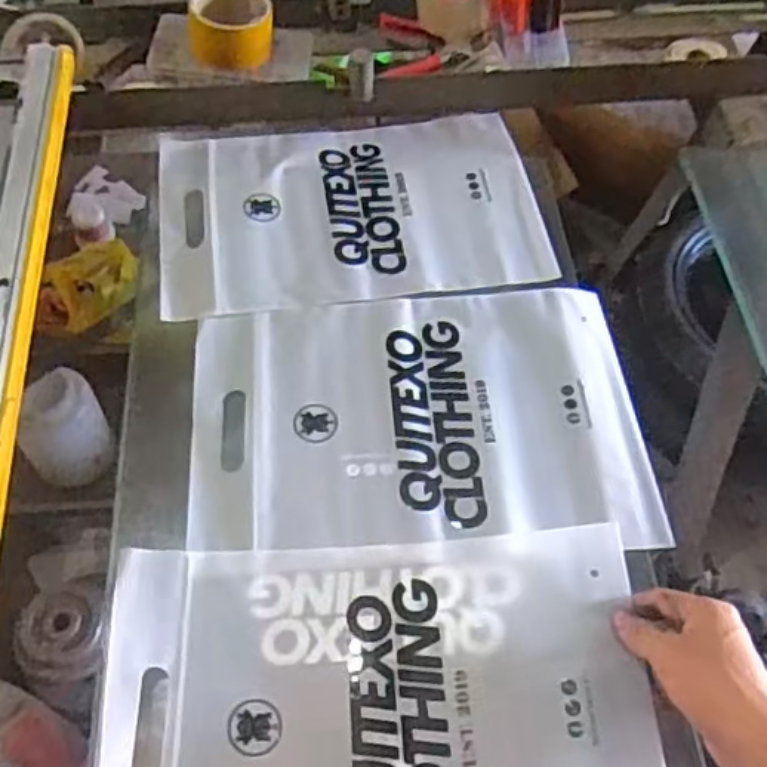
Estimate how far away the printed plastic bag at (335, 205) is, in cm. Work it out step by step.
Endpoints: (159, 232), (536, 200)
Actual size ≈ 37.3 cm
Size in pixels = √((536 - 159)² + (232 - 200)²) = 378 px
Focal length ≈ 830 px
Distance from the camera = focal length · actual size / size in pixels = 830 · 37.3 / 378 = 81.9 cm
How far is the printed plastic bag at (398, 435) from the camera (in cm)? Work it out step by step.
Endpoints: (189, 441), (644, 444)
Actual size ≈ 38.0 cm
Size in pixels = √((644 - 189)² + (444 - 441)²) = 455 px
Distance from the camera = focal length · actual size / size in pixels = 830 · 38.0 / 455 = 69.3 cm
